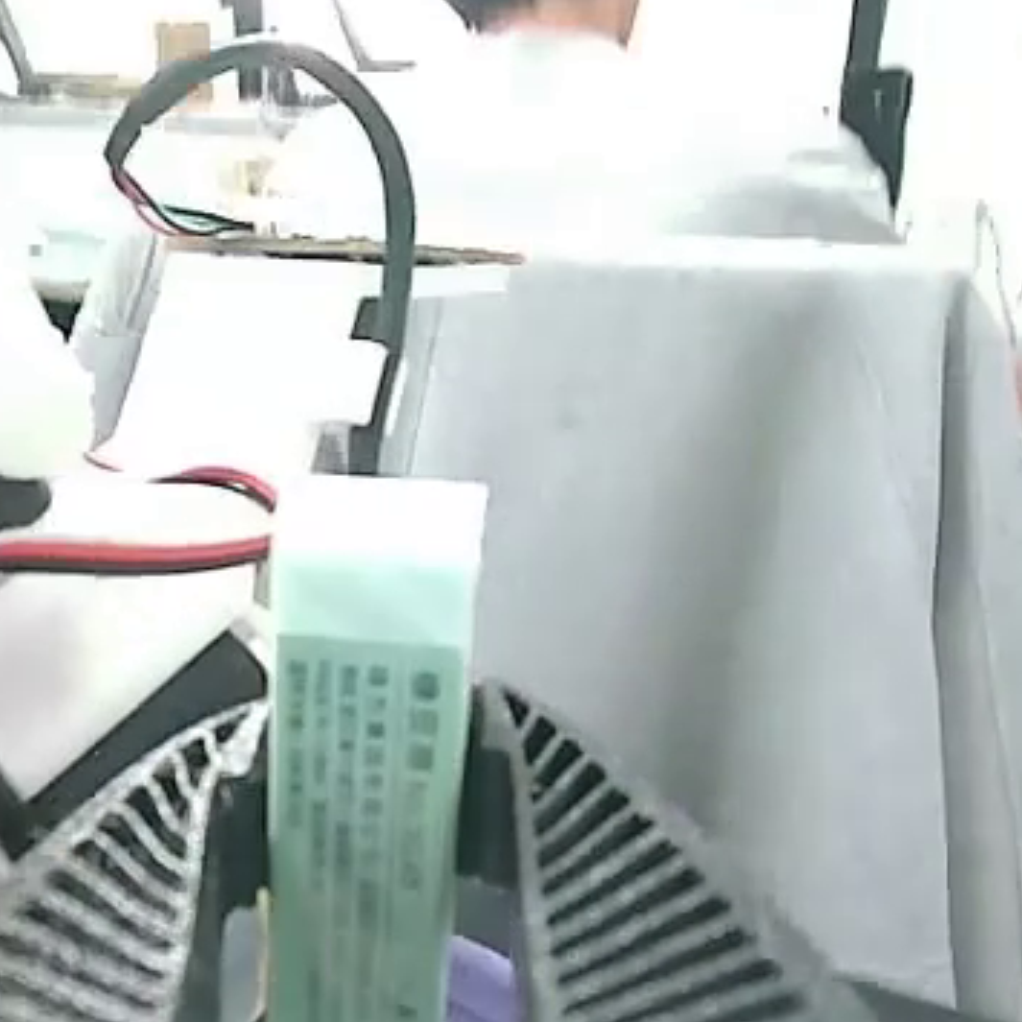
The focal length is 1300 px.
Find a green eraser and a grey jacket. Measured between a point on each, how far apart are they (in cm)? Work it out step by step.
Green eraser: pixel (369, 810), depth ≈ 12.2 cm
Grey jacket: pixel (752, 608), depth ≈ 60.0 cm
Offset in the image plane ≈ 14.8 cm
Depth offset = 60.0 - 12.2 = 47.8 cm
Distance = √(offset in the image plane² + depth offset²) = √(14.8² + 47.8²) = 50.0 cm
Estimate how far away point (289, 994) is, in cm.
12.2
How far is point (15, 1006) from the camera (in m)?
0.089
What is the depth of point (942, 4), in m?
1.876
